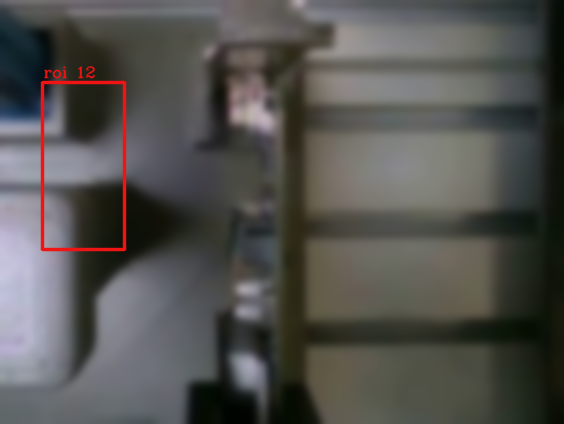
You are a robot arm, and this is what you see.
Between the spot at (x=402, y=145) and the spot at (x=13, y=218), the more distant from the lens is the spot at (x=402, y=145).
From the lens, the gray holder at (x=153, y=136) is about 224 mm away.
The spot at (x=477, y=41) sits 244 mm from the camera.
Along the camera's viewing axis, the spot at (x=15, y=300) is 84 mm out.
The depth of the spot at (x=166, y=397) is 228 mm.
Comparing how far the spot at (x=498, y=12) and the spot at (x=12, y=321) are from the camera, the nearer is the spot at (x=12, y=321).
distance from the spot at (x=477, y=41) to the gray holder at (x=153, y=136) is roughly 126 mm
